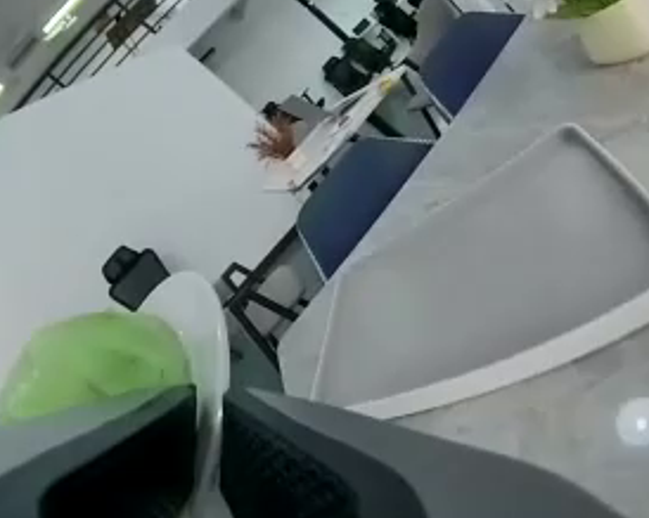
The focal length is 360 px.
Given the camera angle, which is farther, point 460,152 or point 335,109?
point 335,109

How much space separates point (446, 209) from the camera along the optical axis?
1.688ft

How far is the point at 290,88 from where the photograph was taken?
484.1 centimetres

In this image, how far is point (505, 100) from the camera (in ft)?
2.034

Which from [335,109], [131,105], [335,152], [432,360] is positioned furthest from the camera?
[131,105]

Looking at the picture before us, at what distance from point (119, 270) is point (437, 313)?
2.774 m

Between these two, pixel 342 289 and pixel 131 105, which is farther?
pixel 131 105

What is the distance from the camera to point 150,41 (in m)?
3.614

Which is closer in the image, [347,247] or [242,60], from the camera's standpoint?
[347,247]

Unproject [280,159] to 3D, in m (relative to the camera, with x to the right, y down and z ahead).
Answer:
(-0.182, -0.438, 1.545)

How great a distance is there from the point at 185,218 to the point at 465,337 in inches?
113.41

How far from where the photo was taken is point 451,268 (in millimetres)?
452

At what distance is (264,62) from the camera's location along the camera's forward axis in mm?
4675

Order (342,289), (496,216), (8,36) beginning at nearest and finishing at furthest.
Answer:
(496,216) → (342,289) → (8,36)

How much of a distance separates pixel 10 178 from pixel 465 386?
3601 mm

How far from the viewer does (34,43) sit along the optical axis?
3.771m

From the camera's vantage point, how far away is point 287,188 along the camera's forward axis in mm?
1478

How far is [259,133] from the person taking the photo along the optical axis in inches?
58.89

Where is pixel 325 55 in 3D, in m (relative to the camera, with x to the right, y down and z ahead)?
(0.148, -3.021, 4.973)

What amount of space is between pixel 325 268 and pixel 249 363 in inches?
75.88

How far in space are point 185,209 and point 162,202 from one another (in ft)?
0.715

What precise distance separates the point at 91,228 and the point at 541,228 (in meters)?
3.177

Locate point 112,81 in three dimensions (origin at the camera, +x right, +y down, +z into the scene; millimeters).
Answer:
(-1799, -1581, 2534)
